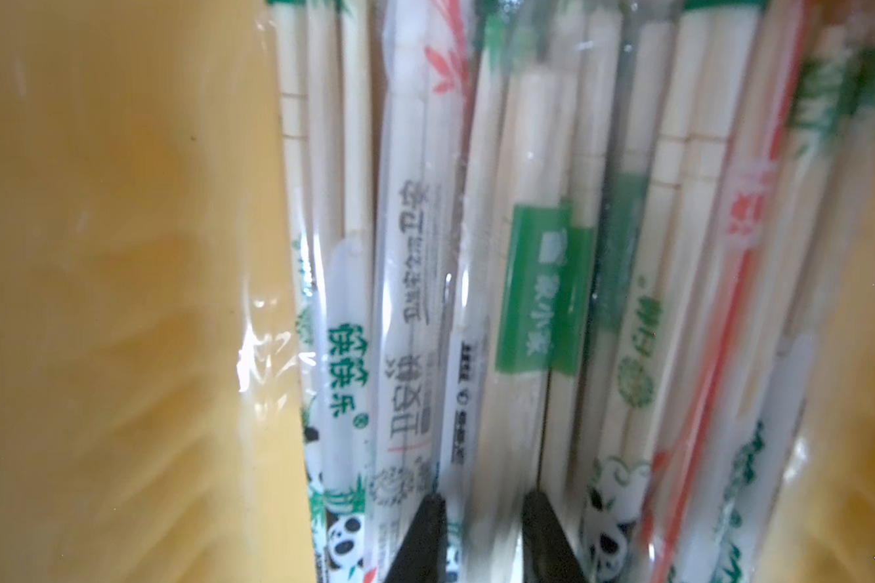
Query: How far does the chopsticks near (664, 190) sit from the gripper fingertips in meters?
Result: 0.073 m
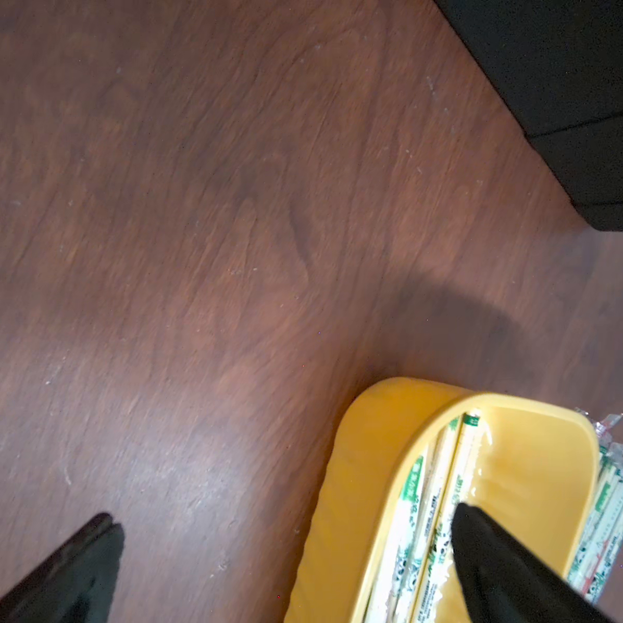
Query: How far does the storage box near (345, 487) sit from the gripper fingertips in meters?
Result: 0.092 m
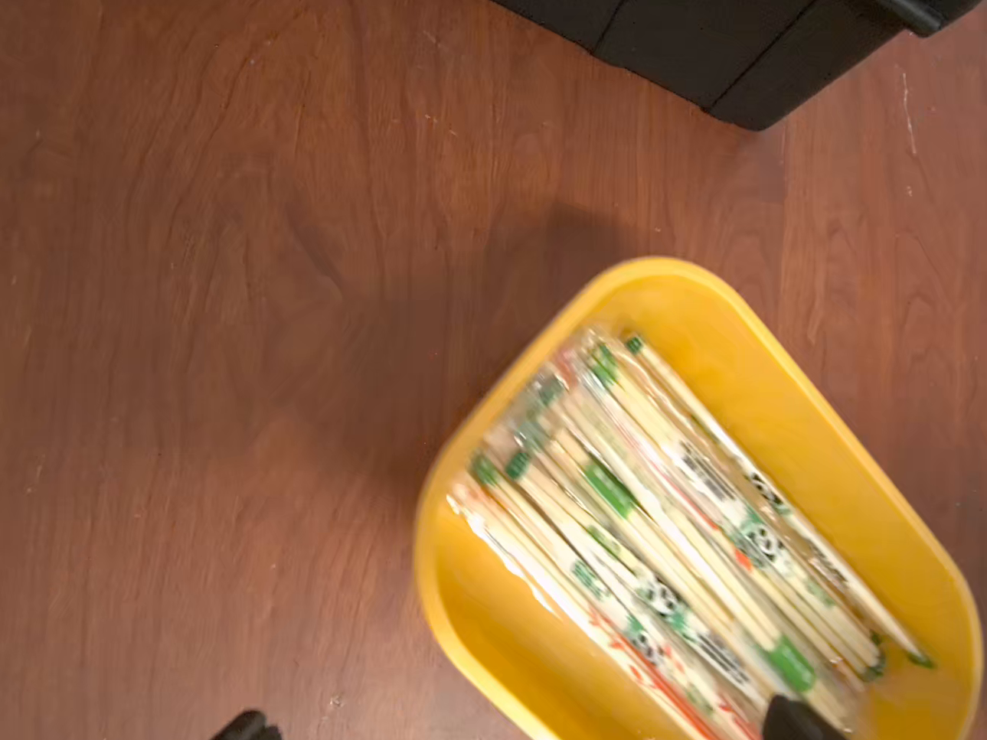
Query: How far does the storage box near (719, 307) sit from the gripper fingertips in meters?
Result: 0.162 m
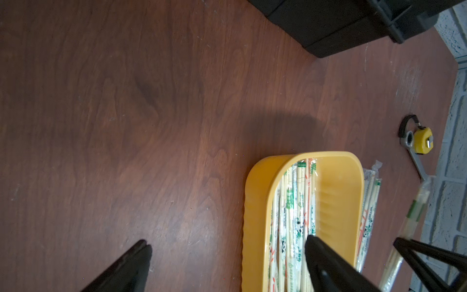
Query: How far does the storage box near (254, 214) sit from the gripper fingertips in meters?
Result: 0.094 m
